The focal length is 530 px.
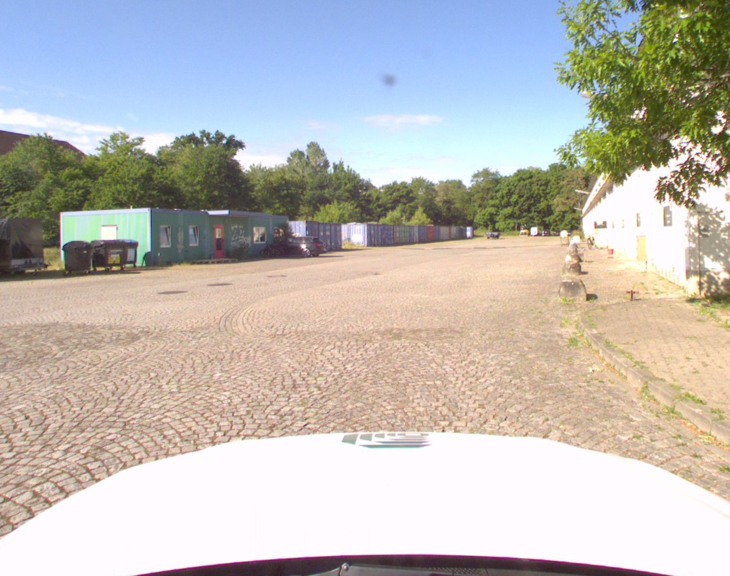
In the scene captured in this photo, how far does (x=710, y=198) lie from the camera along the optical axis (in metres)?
9.21

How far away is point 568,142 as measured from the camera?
706cm

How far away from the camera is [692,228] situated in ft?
30.8

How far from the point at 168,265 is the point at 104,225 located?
13.5 ft

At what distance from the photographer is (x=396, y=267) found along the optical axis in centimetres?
2523

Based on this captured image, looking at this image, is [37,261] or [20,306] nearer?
[20,306]

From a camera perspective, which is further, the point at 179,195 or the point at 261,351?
the point at 179,195

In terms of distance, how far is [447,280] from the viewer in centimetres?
1614

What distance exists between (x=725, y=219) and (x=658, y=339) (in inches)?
164

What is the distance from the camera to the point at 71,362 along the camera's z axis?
6938 millimetres

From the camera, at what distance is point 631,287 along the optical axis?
12.1 meters

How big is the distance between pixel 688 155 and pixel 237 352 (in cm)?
654

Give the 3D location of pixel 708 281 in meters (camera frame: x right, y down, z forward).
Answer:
(6.10, -0.13, 9.38)

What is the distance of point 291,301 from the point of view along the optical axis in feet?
40.9

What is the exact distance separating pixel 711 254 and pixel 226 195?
227 feet

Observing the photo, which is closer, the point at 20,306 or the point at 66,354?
the point at 66,354

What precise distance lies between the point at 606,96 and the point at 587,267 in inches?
535

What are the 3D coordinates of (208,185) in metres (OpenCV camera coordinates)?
(-19.17, -12.62, 65.01)

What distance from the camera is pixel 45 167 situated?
6464 cm

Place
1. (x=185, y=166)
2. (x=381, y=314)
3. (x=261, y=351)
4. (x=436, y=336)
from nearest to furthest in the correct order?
(x=261, y=351)
(x=436, y=336)
(x=381, y=314)
(x=185, y=166)

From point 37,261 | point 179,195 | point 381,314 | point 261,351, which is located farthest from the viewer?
point 179,195

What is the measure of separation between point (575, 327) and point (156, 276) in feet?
59.3

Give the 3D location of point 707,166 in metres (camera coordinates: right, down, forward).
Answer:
(4.31, -1.51, 6.47)
